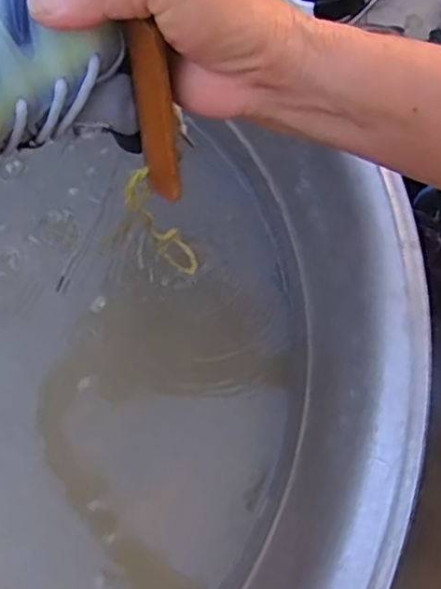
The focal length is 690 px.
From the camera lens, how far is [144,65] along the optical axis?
0.276m

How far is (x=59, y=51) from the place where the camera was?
10.78 inches

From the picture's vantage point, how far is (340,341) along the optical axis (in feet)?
1.519

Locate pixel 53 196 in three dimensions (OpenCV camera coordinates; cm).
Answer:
(-14.9, -8.9, 60.7)

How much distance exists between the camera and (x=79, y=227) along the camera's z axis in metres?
0.595

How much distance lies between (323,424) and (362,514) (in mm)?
72

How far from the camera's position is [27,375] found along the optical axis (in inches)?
22.48

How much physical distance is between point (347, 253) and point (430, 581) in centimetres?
29.1

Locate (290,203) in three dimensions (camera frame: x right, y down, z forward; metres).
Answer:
(0.057, -0.074, 0.548)

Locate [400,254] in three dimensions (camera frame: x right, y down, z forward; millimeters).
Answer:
(113, -26, 430)

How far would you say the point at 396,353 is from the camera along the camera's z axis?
411 mm

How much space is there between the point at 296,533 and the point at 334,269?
175mm

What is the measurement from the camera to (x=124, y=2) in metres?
0.246

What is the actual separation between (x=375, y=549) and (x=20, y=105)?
0.285 meters

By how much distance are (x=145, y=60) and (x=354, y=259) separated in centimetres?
23.3

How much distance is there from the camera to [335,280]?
48.9 centimetres

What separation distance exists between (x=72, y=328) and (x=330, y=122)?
13.66 inches

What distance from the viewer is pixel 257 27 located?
0.253m
